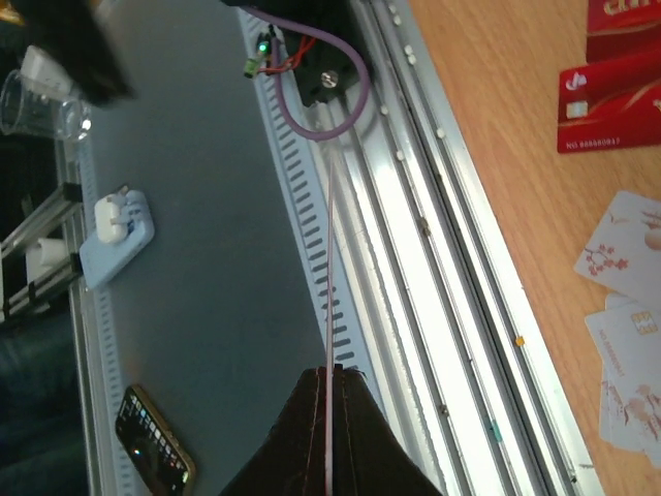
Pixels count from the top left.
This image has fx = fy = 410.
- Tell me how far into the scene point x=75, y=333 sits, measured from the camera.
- It's 24.0 inches away.
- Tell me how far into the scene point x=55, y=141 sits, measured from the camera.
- It's 27.2 inches away.
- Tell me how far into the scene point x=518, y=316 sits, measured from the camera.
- It's 10.3 inches away.
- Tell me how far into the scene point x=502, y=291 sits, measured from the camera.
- It's 10.6 inches away.
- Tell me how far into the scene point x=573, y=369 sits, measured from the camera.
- It's 9.5 inches away.
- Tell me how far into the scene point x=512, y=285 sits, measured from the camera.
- It's 10.5 inches away.
